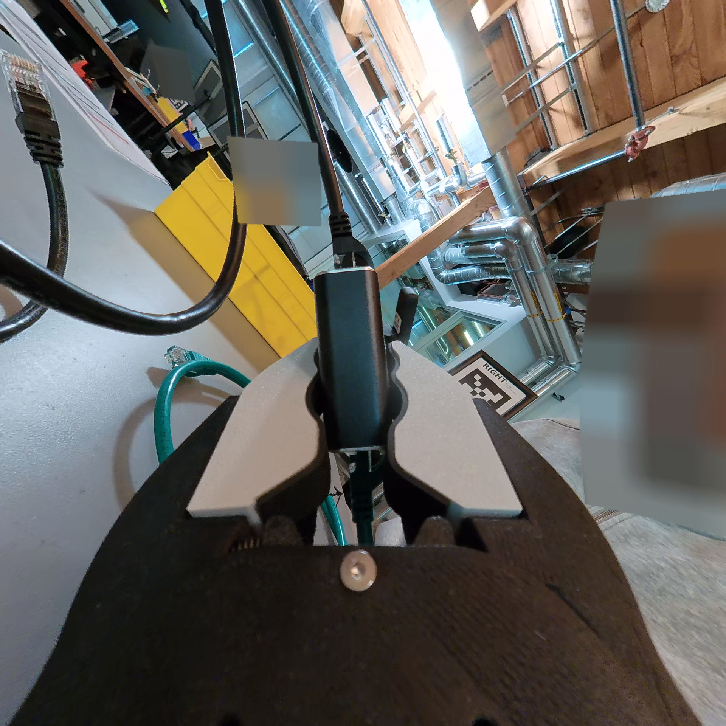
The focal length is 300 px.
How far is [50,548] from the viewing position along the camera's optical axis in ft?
0.28

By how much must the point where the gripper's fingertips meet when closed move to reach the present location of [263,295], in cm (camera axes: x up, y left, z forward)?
(8.8, 14.2, 29.5)

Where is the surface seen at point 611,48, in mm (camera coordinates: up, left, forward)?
(2145, -1699, 2081)

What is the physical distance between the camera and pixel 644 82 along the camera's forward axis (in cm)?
204.4

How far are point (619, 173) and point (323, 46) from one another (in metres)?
3.86

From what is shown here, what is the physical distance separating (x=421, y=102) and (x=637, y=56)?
2.10 metres

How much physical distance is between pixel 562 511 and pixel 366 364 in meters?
0.06

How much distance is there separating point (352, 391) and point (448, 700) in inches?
2.62

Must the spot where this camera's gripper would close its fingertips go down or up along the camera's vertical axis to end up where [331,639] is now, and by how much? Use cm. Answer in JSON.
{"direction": "down", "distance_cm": 4.8}

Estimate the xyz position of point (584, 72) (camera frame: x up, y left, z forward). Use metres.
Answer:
(2.179, -1.665, 2.287)

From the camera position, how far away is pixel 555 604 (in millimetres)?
46

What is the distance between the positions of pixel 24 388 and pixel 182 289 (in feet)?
0.73

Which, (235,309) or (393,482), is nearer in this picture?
(393,482)

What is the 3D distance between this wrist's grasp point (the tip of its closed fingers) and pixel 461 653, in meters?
0.12

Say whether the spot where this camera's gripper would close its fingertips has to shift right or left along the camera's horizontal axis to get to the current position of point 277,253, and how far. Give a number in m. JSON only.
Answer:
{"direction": "left", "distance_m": 0.117}

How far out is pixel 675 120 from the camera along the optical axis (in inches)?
68.27

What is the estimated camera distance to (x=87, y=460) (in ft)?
0.36

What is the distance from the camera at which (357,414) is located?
94 mm

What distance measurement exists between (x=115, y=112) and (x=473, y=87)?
2996mm

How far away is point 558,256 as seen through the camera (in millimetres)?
2879

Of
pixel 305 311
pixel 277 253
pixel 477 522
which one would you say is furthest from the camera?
pixel 305 311

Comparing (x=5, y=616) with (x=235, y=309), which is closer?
(x=5, y=616)

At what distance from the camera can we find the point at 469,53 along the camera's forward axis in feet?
7.08

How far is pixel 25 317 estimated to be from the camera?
0.395ft

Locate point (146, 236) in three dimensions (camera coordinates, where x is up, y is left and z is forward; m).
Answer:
(0.130, 0.222, 0.312)

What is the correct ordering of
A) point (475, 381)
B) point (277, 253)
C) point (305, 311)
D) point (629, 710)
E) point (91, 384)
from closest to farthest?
point (629, 710), point (91, 384), point (277, 253), point (305, 311), point (475, 381)

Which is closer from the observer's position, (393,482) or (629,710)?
(629,710)
